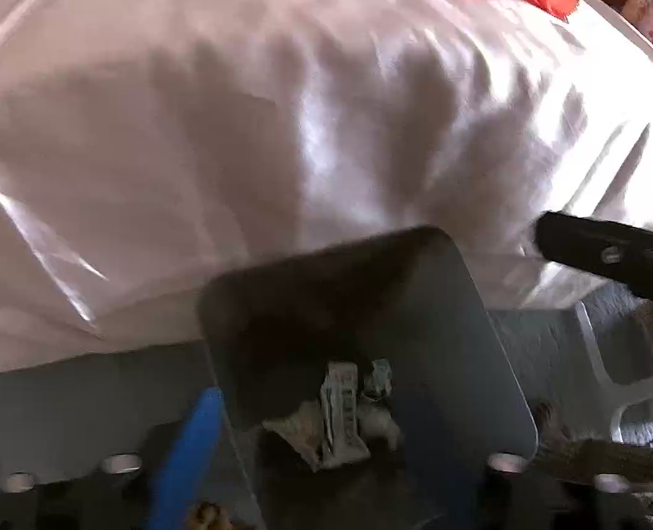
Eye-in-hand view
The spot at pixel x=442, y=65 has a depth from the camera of 14.5 centimeters.
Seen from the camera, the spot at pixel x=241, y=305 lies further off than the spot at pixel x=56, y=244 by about 5.3 centimeters.
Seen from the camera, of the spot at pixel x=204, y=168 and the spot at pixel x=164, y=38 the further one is the spot at pixel x=204, y=168.
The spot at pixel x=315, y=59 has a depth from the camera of 13.5 centimeters.
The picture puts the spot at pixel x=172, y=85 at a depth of 13.0 centimeters.
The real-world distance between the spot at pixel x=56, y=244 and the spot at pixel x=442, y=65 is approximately 22.3 centimeters.
